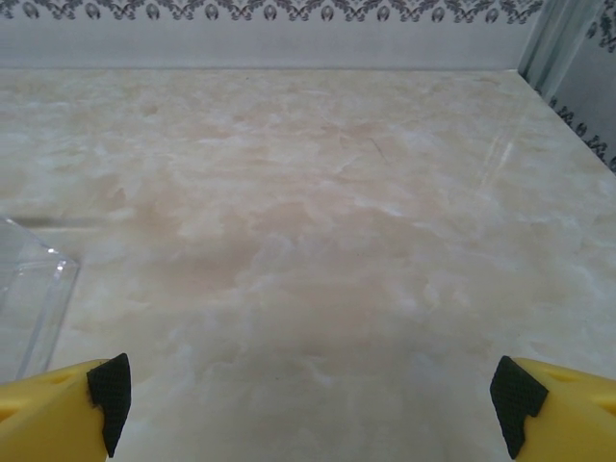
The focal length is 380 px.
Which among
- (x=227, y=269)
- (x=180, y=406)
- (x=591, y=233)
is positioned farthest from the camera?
(x=591, y=233)

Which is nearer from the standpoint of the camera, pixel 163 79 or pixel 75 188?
pixel 75 188

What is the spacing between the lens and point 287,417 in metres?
0.162

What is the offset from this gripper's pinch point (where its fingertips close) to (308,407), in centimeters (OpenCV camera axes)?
(0.0, 4.0, 7.2)

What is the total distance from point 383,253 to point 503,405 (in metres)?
0.140

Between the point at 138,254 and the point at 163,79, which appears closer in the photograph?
the point at 138,254

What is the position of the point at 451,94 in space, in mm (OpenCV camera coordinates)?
(140, -137, 367)

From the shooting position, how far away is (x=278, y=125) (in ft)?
1.046

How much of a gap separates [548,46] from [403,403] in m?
0.435

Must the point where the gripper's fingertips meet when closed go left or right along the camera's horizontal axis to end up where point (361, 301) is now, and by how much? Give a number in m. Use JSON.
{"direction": "right", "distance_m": 0.028}

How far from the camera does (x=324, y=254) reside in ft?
0.736

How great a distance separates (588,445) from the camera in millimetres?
64

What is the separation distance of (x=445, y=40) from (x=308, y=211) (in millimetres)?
304

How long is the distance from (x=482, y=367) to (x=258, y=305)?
11.4cm

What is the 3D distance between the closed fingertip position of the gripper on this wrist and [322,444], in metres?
0.080

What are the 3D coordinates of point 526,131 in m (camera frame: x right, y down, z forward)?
(0.190, -0.090, 0.326)

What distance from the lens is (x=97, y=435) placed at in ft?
0.275

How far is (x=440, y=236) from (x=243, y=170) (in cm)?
14.3

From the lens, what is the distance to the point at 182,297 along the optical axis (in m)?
0.201

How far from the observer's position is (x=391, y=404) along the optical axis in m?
0.167

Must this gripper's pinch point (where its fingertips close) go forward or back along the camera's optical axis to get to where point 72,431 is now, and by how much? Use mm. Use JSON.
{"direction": "back", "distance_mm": 18}

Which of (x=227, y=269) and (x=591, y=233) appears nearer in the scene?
(x=227, y=269)

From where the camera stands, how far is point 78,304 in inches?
7.71

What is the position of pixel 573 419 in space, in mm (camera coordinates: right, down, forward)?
(48, 33, 67)

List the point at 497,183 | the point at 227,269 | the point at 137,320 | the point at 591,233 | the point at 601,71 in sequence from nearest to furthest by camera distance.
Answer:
the point at 137,320
the point at 227,269
the point at 591,233
the point at 497,183
the point at 601,71

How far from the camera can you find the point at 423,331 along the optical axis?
0.630ft
